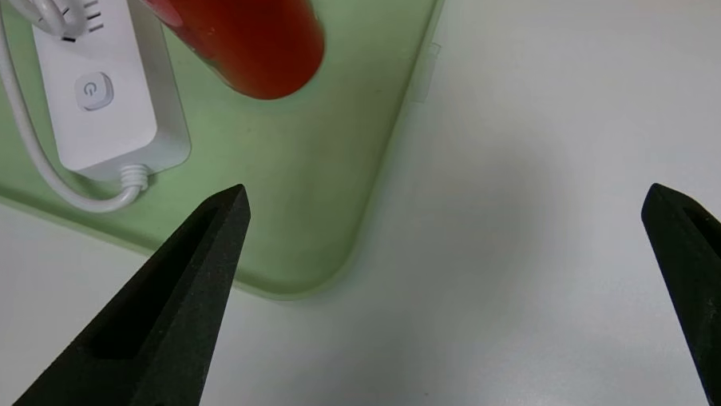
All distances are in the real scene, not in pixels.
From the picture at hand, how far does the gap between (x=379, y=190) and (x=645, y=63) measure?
5.40 inches

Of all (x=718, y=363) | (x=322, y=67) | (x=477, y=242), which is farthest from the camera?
(x=322, y=67)

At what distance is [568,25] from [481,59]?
0.044m

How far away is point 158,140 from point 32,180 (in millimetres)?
89

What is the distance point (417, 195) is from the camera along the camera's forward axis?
0.791 ft

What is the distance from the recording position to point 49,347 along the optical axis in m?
0.260

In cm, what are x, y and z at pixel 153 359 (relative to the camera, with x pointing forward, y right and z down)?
(7.4, -2.9, 2.2)

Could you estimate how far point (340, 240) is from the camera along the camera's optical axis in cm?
24.2

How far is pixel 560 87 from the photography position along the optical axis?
0.238 meters

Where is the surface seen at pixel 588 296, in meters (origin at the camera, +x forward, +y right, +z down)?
(0.219, 0.100, 0.041)

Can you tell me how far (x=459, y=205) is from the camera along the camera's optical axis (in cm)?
23.6

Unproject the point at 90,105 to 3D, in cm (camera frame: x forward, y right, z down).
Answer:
(23.9, -11.8, -4.3)

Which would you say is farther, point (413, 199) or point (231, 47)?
point (413, 199)

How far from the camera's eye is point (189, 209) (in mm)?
258

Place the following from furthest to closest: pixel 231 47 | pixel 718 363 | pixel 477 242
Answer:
pixel 477 242 → pixel 231 47 → pixel 718 363

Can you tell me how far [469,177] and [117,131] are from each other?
0.521 feet

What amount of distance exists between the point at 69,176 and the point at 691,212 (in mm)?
276

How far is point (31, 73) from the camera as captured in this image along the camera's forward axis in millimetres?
289

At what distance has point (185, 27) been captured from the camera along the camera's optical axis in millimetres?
195

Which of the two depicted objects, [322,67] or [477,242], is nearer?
[477,242]

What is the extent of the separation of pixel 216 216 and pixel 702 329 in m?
0.095

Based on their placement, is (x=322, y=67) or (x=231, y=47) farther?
(x=322, y=67)

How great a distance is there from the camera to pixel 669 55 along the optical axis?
23.2 cm
